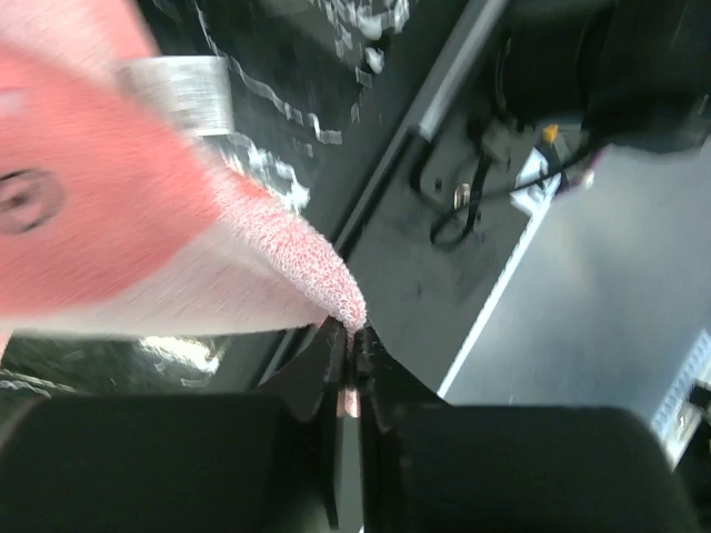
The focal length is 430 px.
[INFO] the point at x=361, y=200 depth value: 26 centimeters.
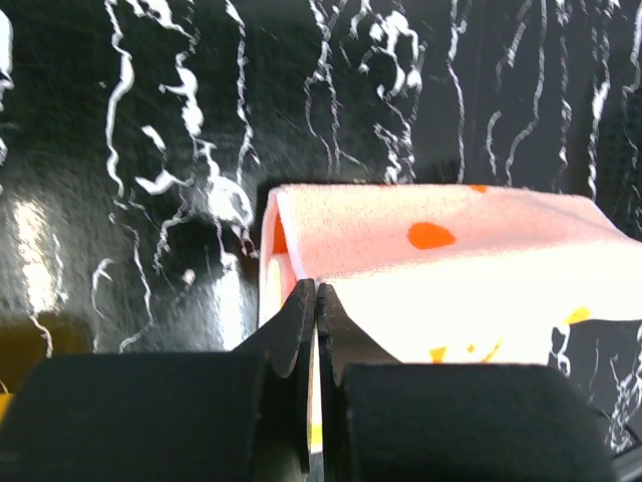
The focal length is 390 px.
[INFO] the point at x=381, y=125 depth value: 22 centimeters.
